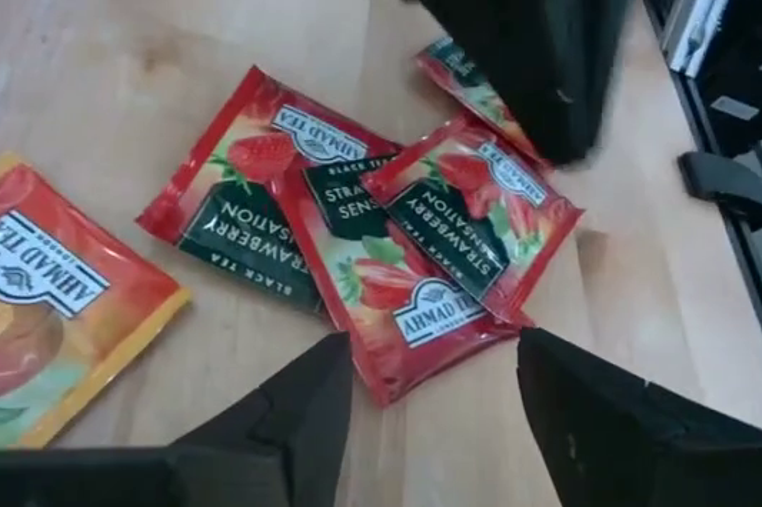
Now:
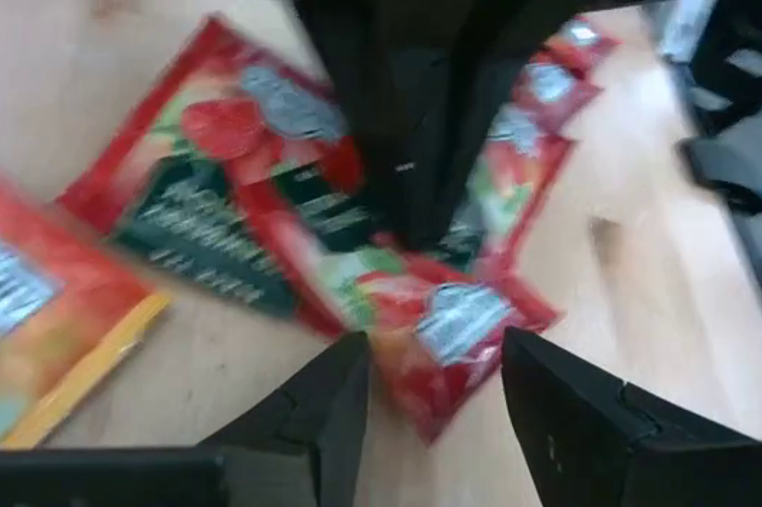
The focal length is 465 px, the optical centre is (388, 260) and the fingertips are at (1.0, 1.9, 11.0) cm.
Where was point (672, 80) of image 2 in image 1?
[680, 94]
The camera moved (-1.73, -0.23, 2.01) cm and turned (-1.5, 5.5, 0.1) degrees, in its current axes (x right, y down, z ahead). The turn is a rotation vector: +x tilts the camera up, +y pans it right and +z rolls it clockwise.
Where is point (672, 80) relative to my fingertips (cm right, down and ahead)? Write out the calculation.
In image 1: (680, 94)
Lens distortion: small
With the camera's turn undone = (680, 94) rotated by (1.5, -5.5, -0.1) degrees = (623, 89)
Parallax in x = 623 - 672 = -49 px
Pixels from centre = 623 - 388 = 235 px
Depth = (focal length · move right - pixels from centre · move ahead) / parallax = (465 · (-1.73) - 235 · 2.01) / (-49) = (-804.45 - 472.35) / (-49) = -1276.8 / (-49) = 26.1 cm
Right of the camera ≈ 16.2 cm
Down from the camera ≈ -10.3 cm
From the fingertips = (right, down, depth) - fingertips = (16.2, -10.3, 26.1) - (1.0, 1.9, 11.0) = (15.2, -12.2, 15.1) cm
Between the fingers? no
